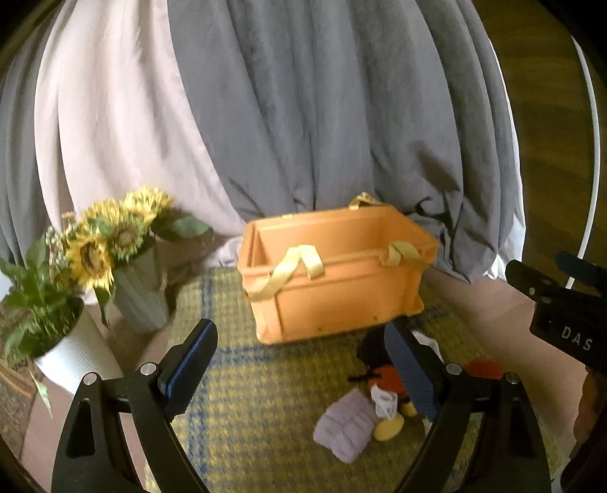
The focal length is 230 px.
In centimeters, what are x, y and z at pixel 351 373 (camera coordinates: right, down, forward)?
(6.9, 15.9, 28.8)

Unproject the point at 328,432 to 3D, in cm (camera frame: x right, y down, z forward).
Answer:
(2.7, 17.2, 18.2)

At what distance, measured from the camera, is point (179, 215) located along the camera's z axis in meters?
0.432

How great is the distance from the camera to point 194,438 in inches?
7.99

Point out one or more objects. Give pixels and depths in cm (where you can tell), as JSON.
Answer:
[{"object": "lilac folded cloth", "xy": [347, 427], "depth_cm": 18.3}, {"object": "orange plastic basket", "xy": [334, 273], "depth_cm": 29.9}, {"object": "yellow-and-blue woven mat", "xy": [250, 398], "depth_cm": 26.3}, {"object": "green plant", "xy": [49, 322]}]

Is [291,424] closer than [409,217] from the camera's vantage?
Yes

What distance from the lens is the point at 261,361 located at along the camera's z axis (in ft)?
1.049

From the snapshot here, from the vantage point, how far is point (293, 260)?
279mm

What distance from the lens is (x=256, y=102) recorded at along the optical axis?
341 millimetres

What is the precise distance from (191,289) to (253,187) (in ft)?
0.817

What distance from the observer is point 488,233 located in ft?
1.196

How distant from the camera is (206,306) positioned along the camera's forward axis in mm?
433

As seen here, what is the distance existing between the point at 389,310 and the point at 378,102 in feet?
1.358

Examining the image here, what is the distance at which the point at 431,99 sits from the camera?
30.9cm

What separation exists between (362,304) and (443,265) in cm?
28.1

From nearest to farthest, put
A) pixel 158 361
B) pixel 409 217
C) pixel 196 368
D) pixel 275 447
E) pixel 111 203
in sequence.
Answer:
pixel 196 368
pixel 275 447
pixel 111 203
pixel 158 361
pixel 409 217

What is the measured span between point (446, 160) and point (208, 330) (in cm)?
48.2

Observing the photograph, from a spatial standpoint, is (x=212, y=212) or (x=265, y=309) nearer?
(x=265, y=309)
